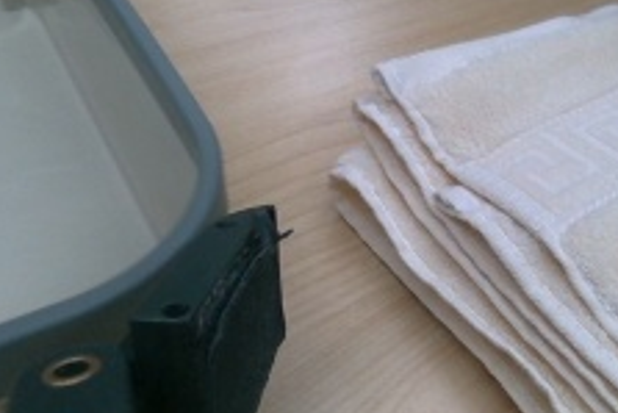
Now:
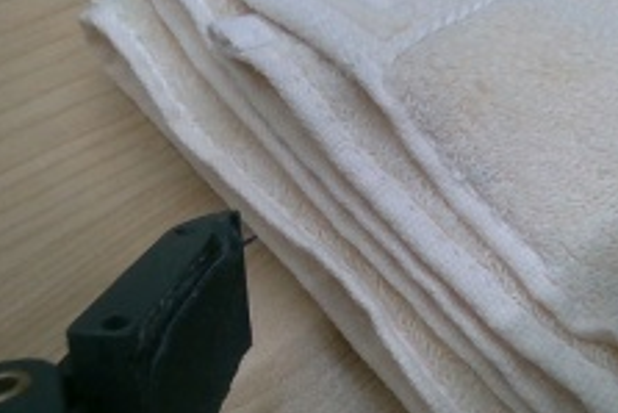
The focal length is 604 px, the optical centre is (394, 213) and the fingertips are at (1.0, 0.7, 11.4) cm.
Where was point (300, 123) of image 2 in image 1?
[503, 265]
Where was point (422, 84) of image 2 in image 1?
[586, 248]
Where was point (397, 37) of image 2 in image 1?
[566, 214]
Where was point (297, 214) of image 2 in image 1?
[493, 324]
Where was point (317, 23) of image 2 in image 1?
[512, 200]
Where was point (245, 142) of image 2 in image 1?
[452, 271]
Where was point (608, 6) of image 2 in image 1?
out of view
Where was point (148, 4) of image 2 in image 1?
[380, 167]
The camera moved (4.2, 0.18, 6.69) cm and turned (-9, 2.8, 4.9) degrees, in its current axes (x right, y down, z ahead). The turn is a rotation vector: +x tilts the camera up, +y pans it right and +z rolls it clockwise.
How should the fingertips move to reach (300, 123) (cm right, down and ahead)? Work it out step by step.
Same point in image 1: (503, 265)
Lens distortion: small
Without the rotation = (503, 265) rotated by (9, -2.8, -4.9) degrees = (473, 162)
Disparity in x = 473 - 300 = 173 px
Pixels from centre = 473 - 394 = 79 px
Depth = (focal length * move right - pixels from centre * move ahead) / disparity = (604 * 4.2 - 79 * 6.69) / 173 = (2536.8 - 528.51) / 173 = 2008.29 / 173 = 11.6 cm
Right of the camera = (x - centre x) * depth / focal length = (300 - 394) * 11.6 / 604 = -1.8 cm
Down from the camera = (y - centre y) * depth / focal length = (123 - 213) * 11.6 / 604 = -1.7 cm
Offset = (right, down, depth) - fingertips = (-1.8, -1.7, 11.6) - (1.0, 0.7, 11.4) = (-2.8, -2.4, 0.2) cm
Between the fingers? no
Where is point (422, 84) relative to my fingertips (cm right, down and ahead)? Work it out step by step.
Same point in image 1: (586, 248)
Lens distortion: small
Without the rotation = (586, 248) rotated by (9, -2.8, -4.9) degrees = (553, 138)
Disparity in x = 553 - 422 = 131 px
Pixels from centre = 553 - 394 = 159 px
Depth = (focal length * move right - pixels from centre * move ahead) / disparity = (604 * 4.2 - 159 * 6.69) / 131 = (2536.8 - 1063.71) / 131 = 1473.09 / 131 = 11.2 cm
Right of the camera = (x - centre x) * depth / focal length = (422 - 394) * 11.2 / 604 = 0.5 cm
Down from the camera = (y - centre y) * depth / focal length = (84 - 213) * 11.2 / 604 = -2.4 cm
Offset = (right, down, depth) - fingertips = (0.5, -2.4, 11.2) - (1.0, 0.7, 11.4) = (-0.5, -3.1, -0.2) cm
Between the fingers? no
